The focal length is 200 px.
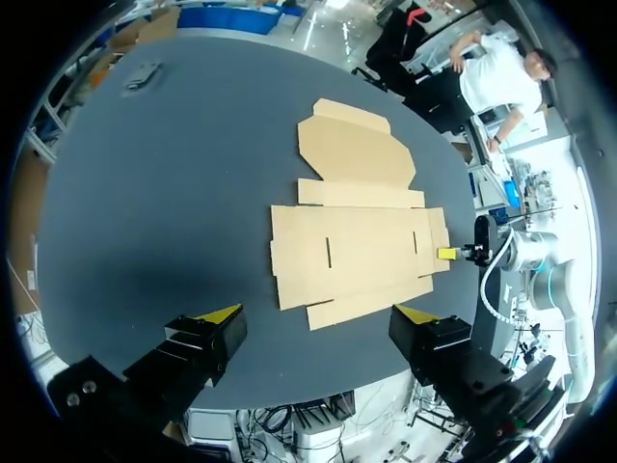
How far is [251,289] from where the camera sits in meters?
0.243

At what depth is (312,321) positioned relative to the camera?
273mm

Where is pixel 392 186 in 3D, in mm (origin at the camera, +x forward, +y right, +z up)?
(381, 152, 104)

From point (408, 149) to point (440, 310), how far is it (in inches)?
15.99

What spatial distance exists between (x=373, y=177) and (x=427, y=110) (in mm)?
1345

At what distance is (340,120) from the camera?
0.347 meters

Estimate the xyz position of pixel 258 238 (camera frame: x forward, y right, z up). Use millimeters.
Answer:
(256, -75, 0)

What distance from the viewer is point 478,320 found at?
794mm

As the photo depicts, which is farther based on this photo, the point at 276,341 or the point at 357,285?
the point at 357,285

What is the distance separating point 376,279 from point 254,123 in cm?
32.4

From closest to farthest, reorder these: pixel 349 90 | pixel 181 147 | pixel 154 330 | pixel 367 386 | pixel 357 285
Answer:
pixel 154 330
pixel 181 147
pixel 357 285
pixel 349 90
pixel 367 386

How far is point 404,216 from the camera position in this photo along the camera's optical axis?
38.5 cm

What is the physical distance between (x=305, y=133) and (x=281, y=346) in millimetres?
330

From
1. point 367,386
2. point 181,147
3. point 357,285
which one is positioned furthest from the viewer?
point 367,386

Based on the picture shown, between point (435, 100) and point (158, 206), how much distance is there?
1.609 metres

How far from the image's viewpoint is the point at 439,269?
42.6 centimetres

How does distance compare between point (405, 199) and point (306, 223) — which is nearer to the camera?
point (306, 223)

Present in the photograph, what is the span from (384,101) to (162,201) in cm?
54.1

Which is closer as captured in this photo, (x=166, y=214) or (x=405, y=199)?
(x=166, y=214)

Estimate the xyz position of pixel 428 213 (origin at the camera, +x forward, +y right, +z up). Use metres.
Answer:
(0.428, 0.263, 0.059)

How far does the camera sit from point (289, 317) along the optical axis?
0.260m

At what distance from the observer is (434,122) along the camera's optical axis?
113.3 cm

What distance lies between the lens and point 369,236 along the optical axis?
33.6 cm
